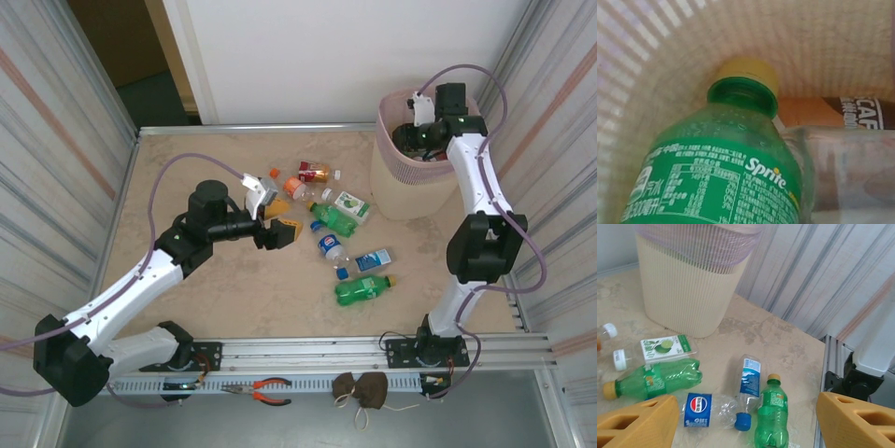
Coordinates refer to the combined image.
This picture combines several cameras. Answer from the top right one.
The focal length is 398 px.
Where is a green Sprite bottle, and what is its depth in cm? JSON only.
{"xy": [722, 189], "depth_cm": 11.8}
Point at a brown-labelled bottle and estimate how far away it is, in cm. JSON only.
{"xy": [873, 112], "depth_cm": 21.7}
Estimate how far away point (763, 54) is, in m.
0.193
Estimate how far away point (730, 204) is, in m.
0.116
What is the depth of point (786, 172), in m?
0.135
